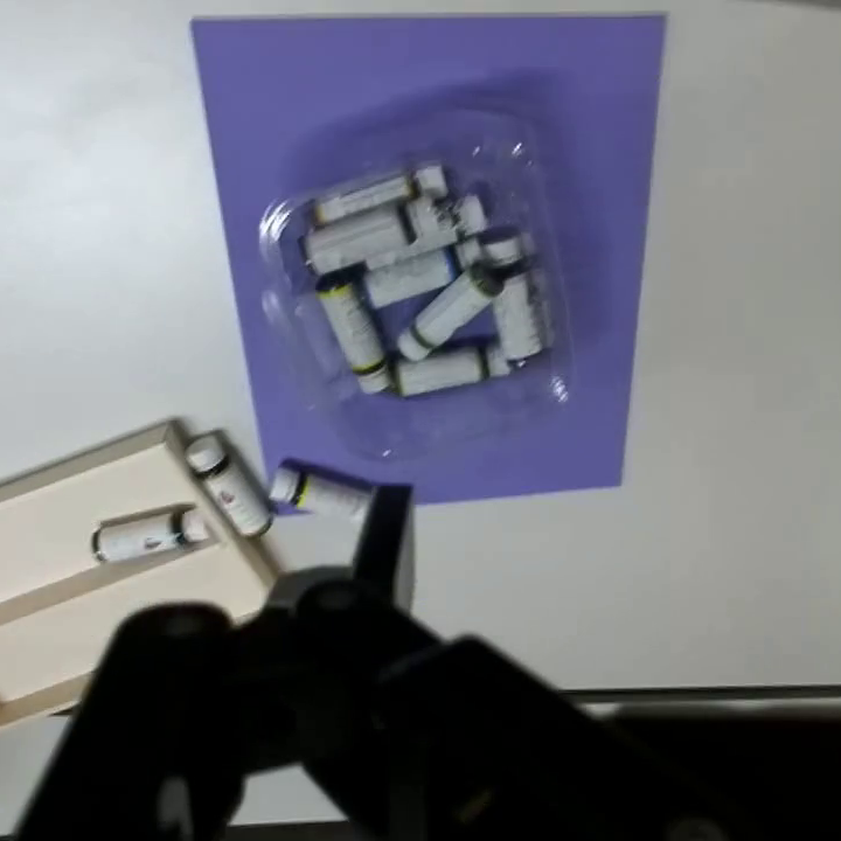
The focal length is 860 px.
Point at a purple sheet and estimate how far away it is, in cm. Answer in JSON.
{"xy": [606, 386], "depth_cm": 60.2}
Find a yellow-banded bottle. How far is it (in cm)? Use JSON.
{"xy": [320, 493], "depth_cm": 58.9}
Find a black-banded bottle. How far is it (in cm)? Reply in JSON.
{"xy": [145, 535], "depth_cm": 58.4}
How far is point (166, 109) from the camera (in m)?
0.465
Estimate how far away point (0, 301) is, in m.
0.506
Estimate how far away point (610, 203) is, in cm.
53.2
